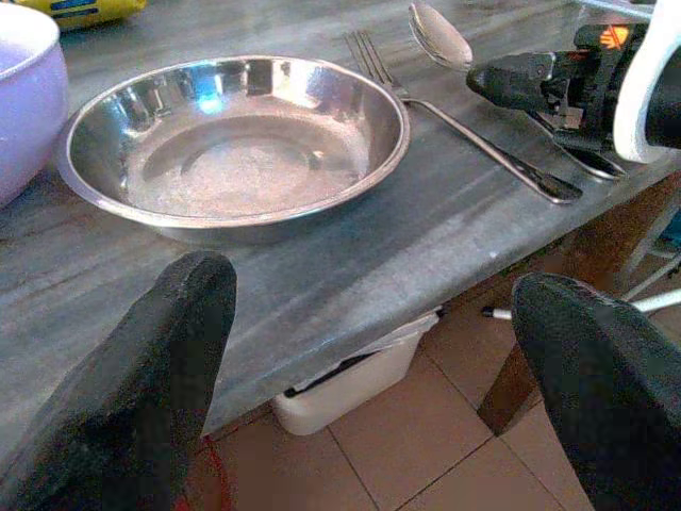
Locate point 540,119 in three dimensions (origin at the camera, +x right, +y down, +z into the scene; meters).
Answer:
(0.120, -0.084, 0.268)

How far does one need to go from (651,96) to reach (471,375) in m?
0.78

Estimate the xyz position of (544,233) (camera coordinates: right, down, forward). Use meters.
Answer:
(0.098, -0.011, 0.214)

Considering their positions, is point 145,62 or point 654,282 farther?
point 654,282

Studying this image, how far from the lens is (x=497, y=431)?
81.1cm

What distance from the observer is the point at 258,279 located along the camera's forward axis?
0.18 meters

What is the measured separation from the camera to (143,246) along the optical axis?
0.19m

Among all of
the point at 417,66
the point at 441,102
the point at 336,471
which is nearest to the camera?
the point at 441,102

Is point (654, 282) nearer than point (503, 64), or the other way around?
point (503, 64)

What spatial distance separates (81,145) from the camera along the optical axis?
0.658 feet

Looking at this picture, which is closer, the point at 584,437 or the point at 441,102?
the point at 584,437

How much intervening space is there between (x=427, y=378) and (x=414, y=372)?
0.092 feet

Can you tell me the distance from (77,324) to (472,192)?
0.19 m

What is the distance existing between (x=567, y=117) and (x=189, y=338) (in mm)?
236

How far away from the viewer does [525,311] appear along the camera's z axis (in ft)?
0.32

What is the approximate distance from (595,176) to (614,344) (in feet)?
0.68

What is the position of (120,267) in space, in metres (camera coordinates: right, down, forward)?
(-0.096, 0.005, 0.185)

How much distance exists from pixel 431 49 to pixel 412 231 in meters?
0.18

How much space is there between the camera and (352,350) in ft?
0.56

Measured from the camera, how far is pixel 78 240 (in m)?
0.20

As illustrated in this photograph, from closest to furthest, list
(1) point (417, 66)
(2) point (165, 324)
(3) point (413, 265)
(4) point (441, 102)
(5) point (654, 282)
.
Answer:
(2) point (165, 324), (3) point (413, 265), (4) point (441, 102), (1) point (417, 66), (5) point (654, 282)

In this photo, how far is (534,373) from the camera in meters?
0.09

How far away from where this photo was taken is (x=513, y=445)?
2.650 feet
